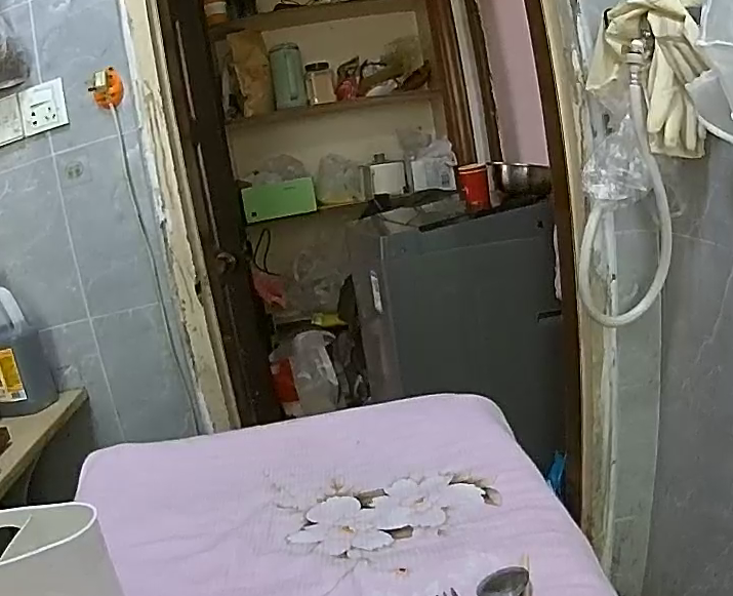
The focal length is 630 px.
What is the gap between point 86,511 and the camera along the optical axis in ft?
1.162

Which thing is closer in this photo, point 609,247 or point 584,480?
point 609,247

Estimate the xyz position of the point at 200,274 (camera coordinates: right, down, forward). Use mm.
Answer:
(-285, -47, 1072)

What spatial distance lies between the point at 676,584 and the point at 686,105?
2.937ft

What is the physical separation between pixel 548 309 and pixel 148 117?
998 mm

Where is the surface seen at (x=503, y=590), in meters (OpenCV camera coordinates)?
(0.097, 0.198, 0.395)

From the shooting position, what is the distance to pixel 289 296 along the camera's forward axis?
2.203 meters

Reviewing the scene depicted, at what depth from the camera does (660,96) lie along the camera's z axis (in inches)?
32.16

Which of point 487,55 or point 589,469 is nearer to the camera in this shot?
point 589,469

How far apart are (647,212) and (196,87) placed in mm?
1295

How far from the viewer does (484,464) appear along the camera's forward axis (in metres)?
0.586

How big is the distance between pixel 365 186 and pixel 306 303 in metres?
0.471

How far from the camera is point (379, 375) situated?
1.725 meters

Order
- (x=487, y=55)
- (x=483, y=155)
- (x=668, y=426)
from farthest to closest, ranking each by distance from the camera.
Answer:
(x=483, y=155), (x=487, y=55), (x=668, y=426)

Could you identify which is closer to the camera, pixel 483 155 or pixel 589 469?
pixel 589 469

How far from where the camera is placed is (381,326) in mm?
1552

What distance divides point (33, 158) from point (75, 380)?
40.2cm

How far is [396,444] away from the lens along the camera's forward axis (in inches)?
25.65

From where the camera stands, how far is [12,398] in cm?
93.3

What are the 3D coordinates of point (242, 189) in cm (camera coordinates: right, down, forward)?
(-41.5, -38.0, 210.9)

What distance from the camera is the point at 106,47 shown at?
93.9 centimetres

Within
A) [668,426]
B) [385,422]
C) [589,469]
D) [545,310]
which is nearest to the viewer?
[385,422]

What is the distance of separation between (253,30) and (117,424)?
5.520ft
